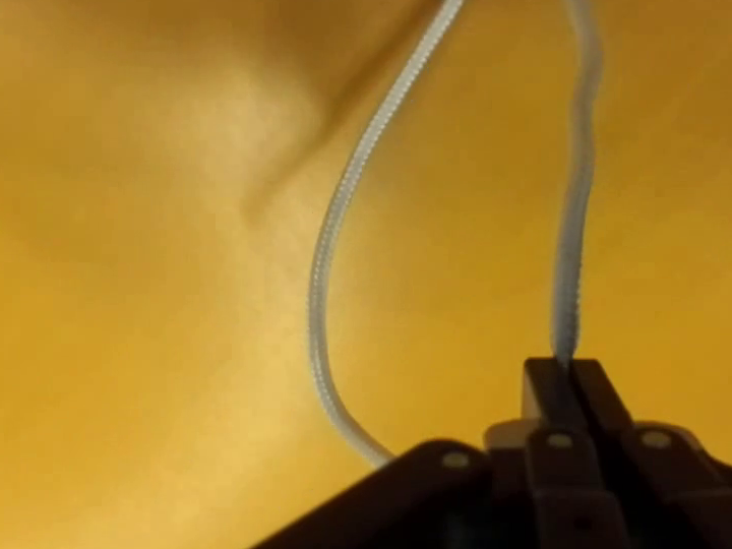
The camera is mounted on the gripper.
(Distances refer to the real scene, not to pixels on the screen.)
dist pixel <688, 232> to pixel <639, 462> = 9.5 inches
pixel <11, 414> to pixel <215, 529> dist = 4.1 inches
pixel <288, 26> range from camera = 9.6 inches
